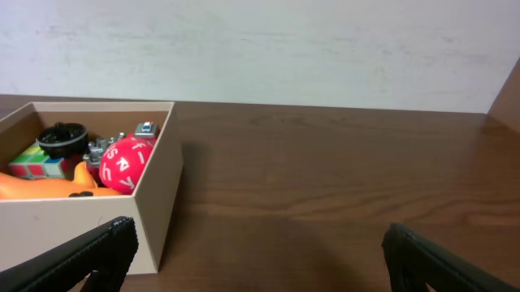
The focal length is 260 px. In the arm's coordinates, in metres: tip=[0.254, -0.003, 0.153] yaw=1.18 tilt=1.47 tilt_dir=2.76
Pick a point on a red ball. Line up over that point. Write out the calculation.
Red ball: at (127, 154)
Where the gripper would land: below the picture
Offset right in the picture ≈ -0.139 m
Offset up in the picture ≈ 0.167 m
Picture right, in the arm's axes = (cos(yaw), sin(yaw)) = (cos(1.18), sin(1.18)) = (0.381, 0.925)
Picture up, in the arm's axes = (-sin(yaw), cos(yaw)) = (-0.925, 0.381)
Move = offset right × picture right + offset up × picture up = -0.139 × (0.381, 0.925) + 0.167 × (-0.925, 0.381) = (-0.207, -0.065) m
Target = tip + move = (0.254, -0.003) + (-0.207, -0.065) = (0.047, -0.068) m
Length of the move = √((-0.207)² + (-0.065)²) = 0.217 m
Lined up to begin with (within 0.02 m)? 0.217 ≥ 0.02, so no
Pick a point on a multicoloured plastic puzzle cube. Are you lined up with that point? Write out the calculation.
Multicoloured plastic puzzle cube: at (33, 166)
Where the gripper would land: below the picture
Offset right in the picture ≈ -0.265 m
Offset up in the picture ≈ 0.183 m
Picture right, in the arm's axes = (cos(yaw), sin(yaw)) = (cos(1.18), sin(1.18)) = (0.381, 0.925)
Picture up, in the arm's axes = (-sin(yaw), cos(yaw)) = (-0.925, 0.381)
Move = offset right × picture right + offset up × picture up = -0.265 × (0.381, 0.925) + 0.183 × (-0.925, 0.381) = (-0.270, -0.175) m
Target = tip + move = (0.254, -0.003) + (-0.270, -0.175) = (-0.016, -0.178) m
Length of the move = √((-0.270)² + (-0.175)²) = 0.322 m
Lined up (within 0.02 m)? 0.322 ≥ 0.02, so no
